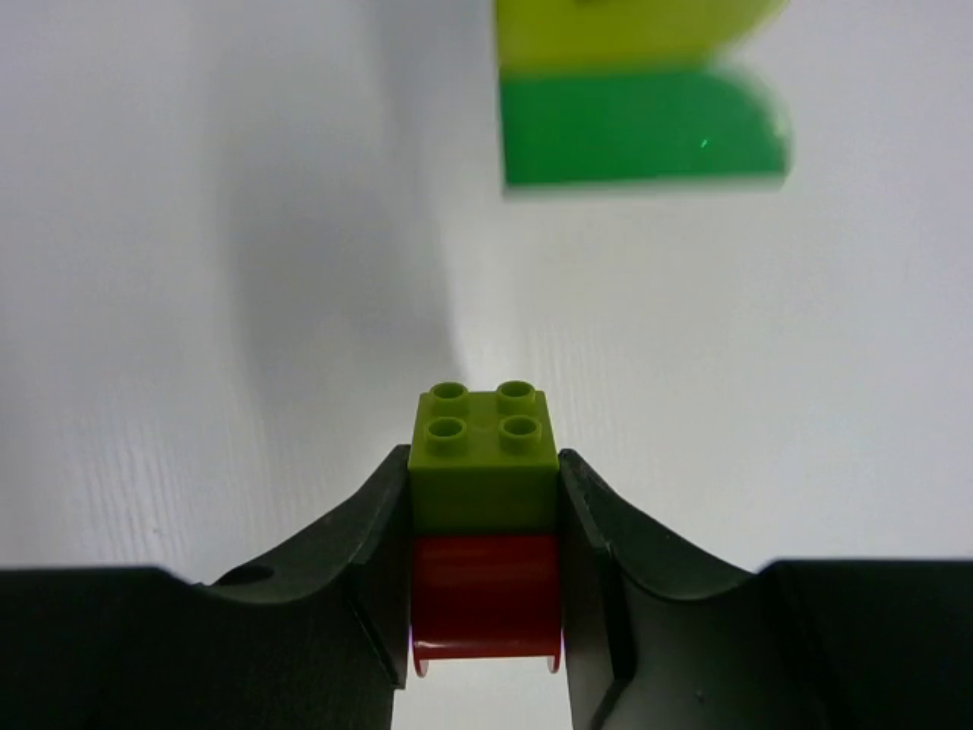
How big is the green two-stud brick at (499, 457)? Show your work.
Physical span ~ 3.2 cm
Edges: (409, 459), (556, 457)
Span in the image = sqrt((556 - 409)**2 + (459 - 457)**2) = 147 px
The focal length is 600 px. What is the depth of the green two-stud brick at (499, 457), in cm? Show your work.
Depth = focal length * physical span / span in the image = 600 * 3.2 / 147 = 13.1 cm
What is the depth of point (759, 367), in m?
0.31
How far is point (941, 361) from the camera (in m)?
0.33
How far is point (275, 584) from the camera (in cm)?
6.8
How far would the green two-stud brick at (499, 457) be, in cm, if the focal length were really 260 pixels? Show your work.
Depth = focal length * physical span / span in the image = 260 * 3.2 / 147 = 5.7 cm
